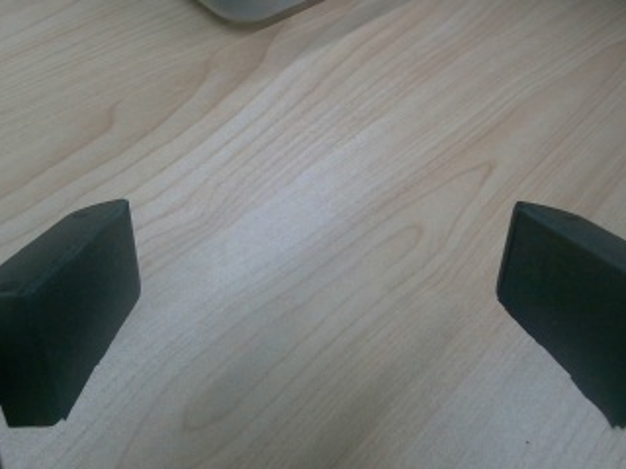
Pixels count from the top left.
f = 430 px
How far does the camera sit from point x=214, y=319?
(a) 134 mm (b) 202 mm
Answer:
a
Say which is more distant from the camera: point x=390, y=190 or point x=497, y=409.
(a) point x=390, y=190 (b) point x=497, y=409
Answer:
a
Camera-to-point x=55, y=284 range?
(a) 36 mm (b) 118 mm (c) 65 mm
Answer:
c
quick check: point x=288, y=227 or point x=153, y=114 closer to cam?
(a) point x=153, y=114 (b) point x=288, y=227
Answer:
b
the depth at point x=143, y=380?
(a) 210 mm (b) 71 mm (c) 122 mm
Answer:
c
